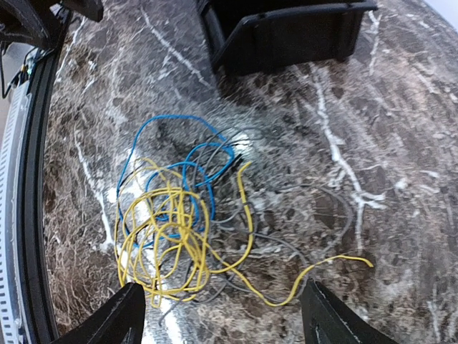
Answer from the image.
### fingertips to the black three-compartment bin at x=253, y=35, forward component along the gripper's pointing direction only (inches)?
6.8 inches

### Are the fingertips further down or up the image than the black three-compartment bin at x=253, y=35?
Down

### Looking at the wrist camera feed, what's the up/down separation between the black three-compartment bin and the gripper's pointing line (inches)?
Up 4.5 inches

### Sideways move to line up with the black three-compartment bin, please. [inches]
Right 1.1 inches

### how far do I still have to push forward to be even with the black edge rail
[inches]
1.0 inches

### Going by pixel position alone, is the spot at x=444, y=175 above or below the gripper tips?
Above

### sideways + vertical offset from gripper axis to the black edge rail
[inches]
Left 8.0 inches / down 6.2 inches

